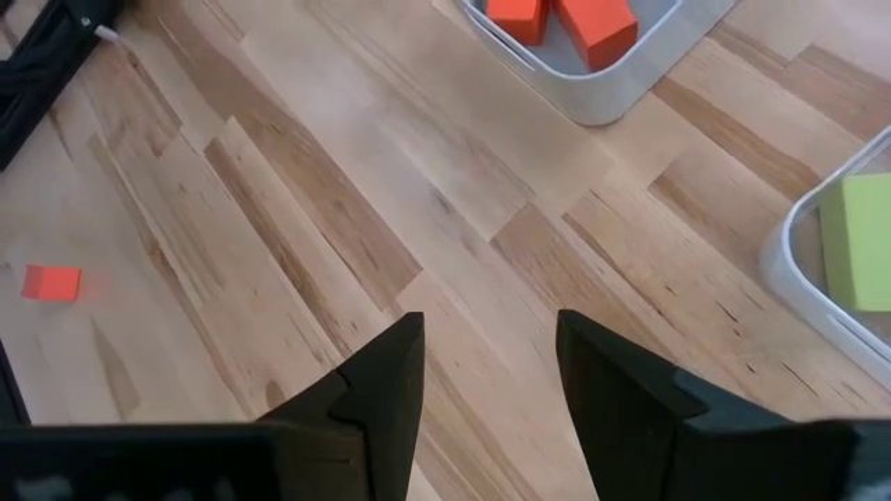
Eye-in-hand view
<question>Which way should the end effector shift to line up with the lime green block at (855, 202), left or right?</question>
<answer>right</answer>
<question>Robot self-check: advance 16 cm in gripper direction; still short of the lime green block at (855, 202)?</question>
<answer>No.</answer>
